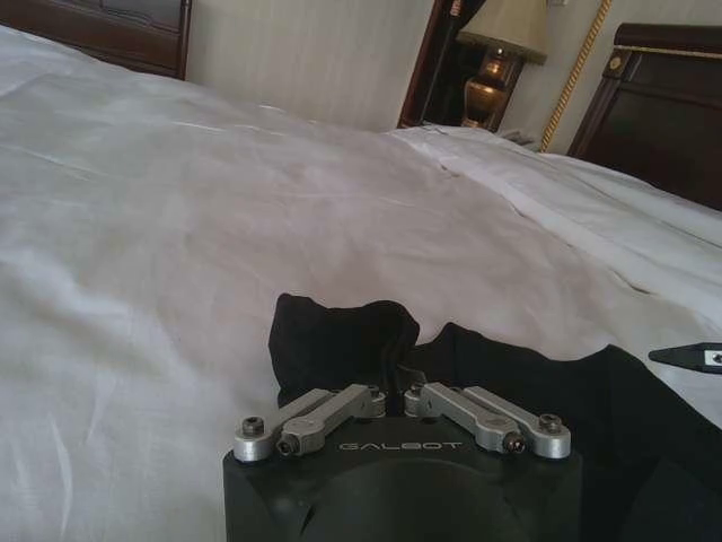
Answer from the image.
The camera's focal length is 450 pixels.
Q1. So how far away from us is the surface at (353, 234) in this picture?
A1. 0.480 metres

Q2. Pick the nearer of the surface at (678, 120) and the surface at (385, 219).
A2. The surface at (385, 219)

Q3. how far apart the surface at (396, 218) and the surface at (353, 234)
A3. 0.104 metres

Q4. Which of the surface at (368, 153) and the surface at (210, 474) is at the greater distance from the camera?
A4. The surface at (368, 153)

